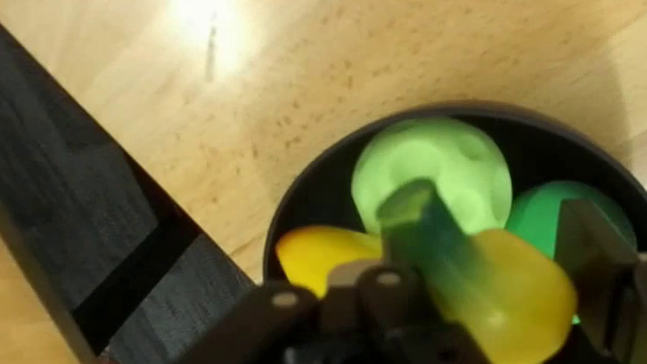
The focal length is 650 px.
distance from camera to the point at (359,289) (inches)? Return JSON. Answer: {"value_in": 4.7}
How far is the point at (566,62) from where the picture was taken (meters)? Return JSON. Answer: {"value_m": 0.280}
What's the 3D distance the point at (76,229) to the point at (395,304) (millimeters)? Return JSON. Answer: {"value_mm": 1501}
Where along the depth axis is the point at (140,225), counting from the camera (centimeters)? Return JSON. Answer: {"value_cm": 144.5}
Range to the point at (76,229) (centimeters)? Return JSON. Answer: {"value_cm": 150.6}
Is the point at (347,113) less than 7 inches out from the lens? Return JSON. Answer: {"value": false}
